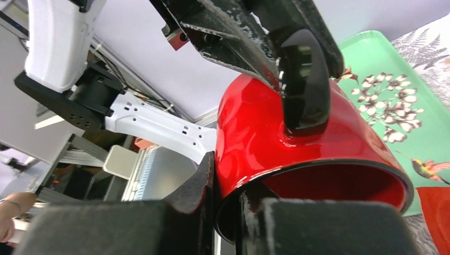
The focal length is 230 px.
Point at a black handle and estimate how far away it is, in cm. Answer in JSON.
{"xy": [303, 76], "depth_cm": 7.5}
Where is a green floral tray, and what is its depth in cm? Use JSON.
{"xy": [405, 113], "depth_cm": 40.6}
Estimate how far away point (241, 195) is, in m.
0.080
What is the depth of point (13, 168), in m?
2.276
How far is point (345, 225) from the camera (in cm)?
3.1
